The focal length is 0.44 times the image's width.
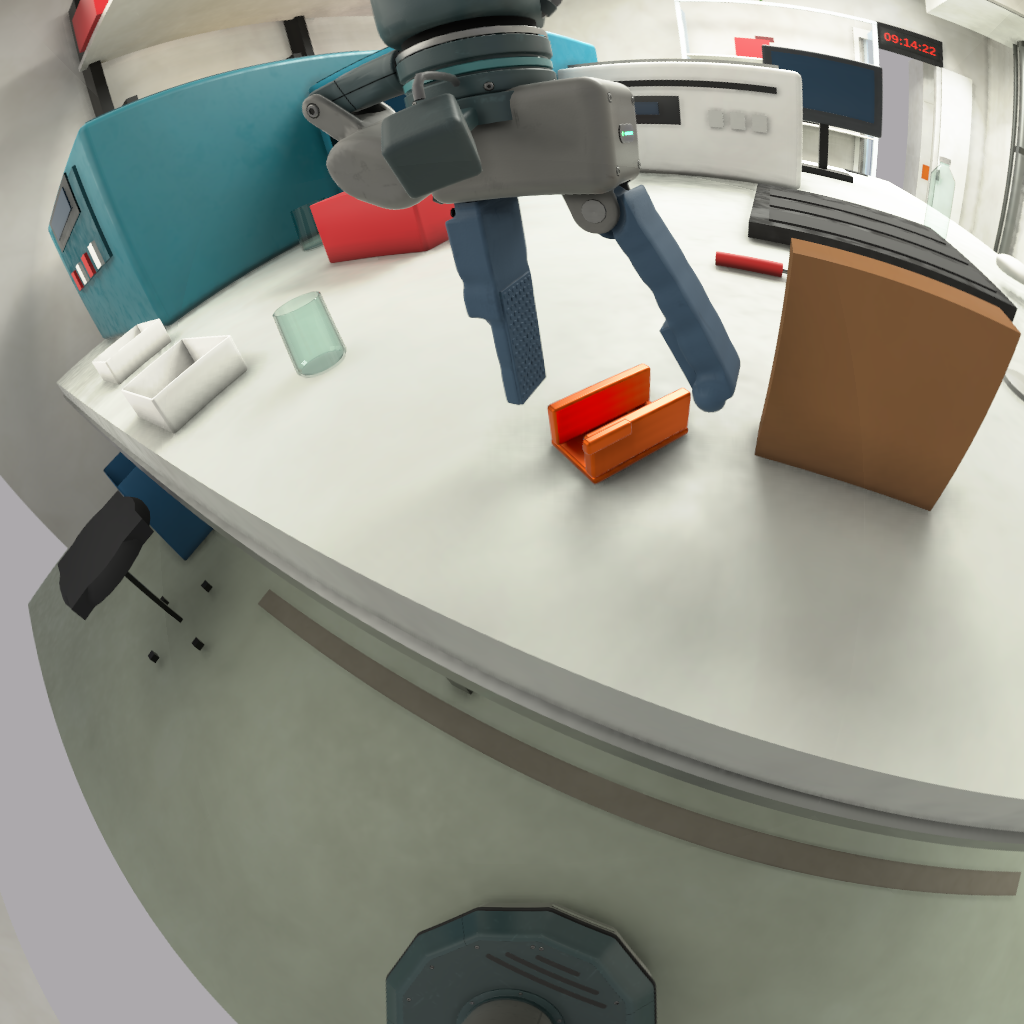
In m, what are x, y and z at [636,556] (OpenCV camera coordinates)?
(0.058, 0.021, 0.203)

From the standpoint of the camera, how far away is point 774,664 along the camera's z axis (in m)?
0.15

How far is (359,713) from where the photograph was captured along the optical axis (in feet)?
3.56

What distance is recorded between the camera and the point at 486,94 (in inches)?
4.29

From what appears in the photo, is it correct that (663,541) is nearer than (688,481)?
Yes

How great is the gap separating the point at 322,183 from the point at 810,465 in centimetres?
147.8

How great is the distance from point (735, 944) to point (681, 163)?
1956 mm

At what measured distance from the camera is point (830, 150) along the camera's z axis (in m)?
2.56

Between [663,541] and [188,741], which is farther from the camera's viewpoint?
[188,741]

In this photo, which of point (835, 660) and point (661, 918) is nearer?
point (835, 660)

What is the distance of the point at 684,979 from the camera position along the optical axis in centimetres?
52.4

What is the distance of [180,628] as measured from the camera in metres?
1.36

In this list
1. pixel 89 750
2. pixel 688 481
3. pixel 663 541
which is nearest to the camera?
pixel 663 541

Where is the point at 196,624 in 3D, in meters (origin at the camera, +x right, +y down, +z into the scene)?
(-1.191, 0.425, 1.366)

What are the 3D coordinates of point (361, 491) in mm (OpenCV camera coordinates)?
(-93, -13, 266)

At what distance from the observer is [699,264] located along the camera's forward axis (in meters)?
0.44

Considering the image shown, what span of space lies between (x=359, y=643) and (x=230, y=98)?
5.309 ft

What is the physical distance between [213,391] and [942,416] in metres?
0.62

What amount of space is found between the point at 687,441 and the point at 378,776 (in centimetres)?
110.0

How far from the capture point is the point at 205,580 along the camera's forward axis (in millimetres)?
1423

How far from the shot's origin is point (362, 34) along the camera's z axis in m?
1.69

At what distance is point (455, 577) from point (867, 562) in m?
0.21

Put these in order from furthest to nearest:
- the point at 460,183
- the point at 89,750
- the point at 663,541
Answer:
the point at 89,750 > the point at 663,541 > the point at 460,183
